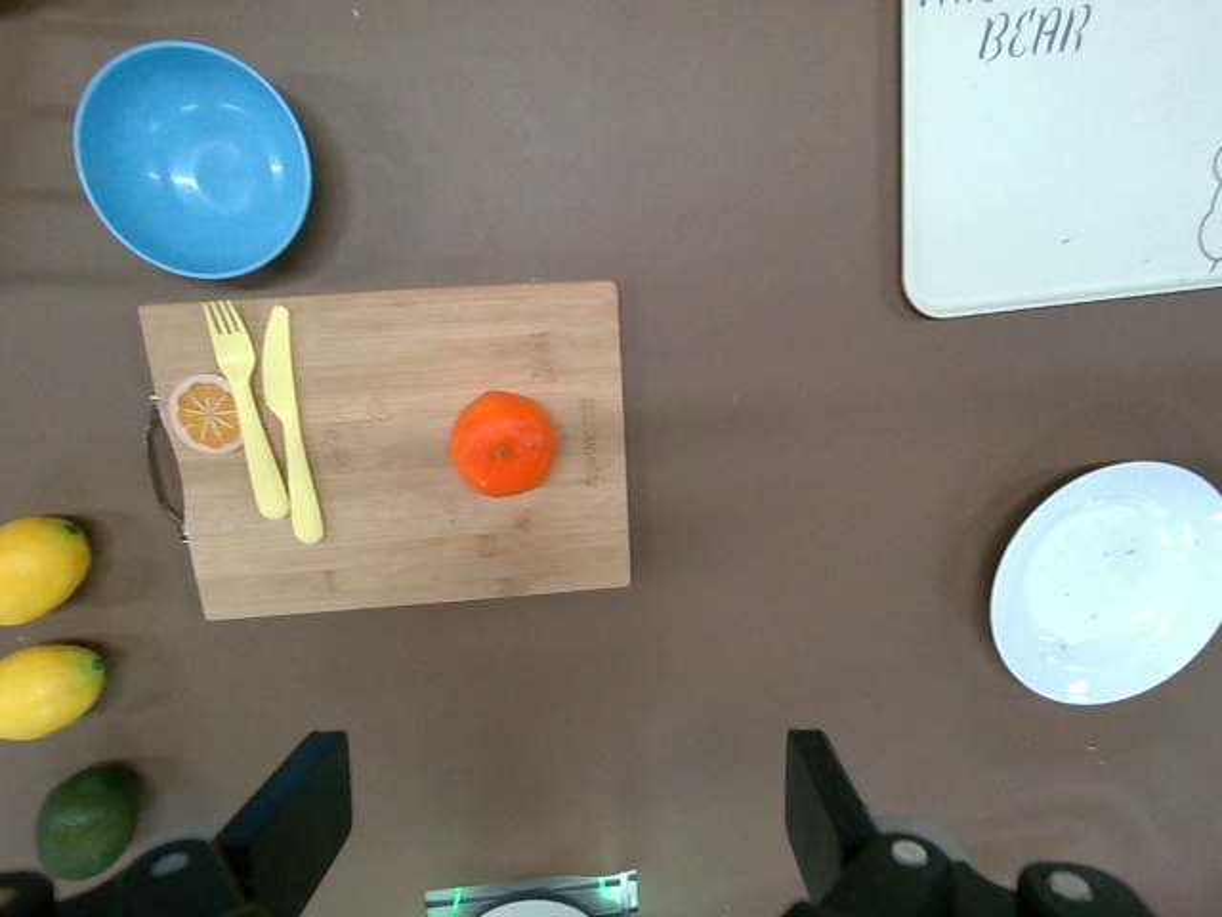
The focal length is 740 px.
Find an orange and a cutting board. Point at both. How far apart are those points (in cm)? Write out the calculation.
Orange: pixel (503, 438), depth ≈ 49.3 cm
Cutting board: pixel (392, 362), depth ≈ 52.8 cm
Offset in the image plane ≈ 10.2 cm
Depth offset = 52.8 - 49.3 = 3.5 cm
Distance = sqrt(offset in the image plane^2 + depth offset^2) = sqrt(10.2^2 + 3.5^2) = 10.8 cm
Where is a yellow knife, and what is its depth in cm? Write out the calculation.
Location: (277, 342)
Edge pixels: (269, 315), (307, 543)
Span in pixels = sqrt((307 - 269)^2 + (543 - 315)^2) = 231 px
True span ≈ 16.7 cm
Depth = focal length * true span / span in pixels = 740 * 16.7 / 231 = 53.5 cm
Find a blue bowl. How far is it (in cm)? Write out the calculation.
Location: (193, 157)
Edge pixels: (115, 236), (268, 83)
Span in pixels = sqrt((268 - 115)^2 + (236 - 83)^2) = 216 px
True span ≈ 13.3 cm
Depth = focal length * true span / span in pixels = 740 * 13.3 / 216 = 45.6 cm
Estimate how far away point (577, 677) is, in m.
0.624
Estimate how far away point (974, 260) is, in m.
0.566
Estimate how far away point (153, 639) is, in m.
0.577
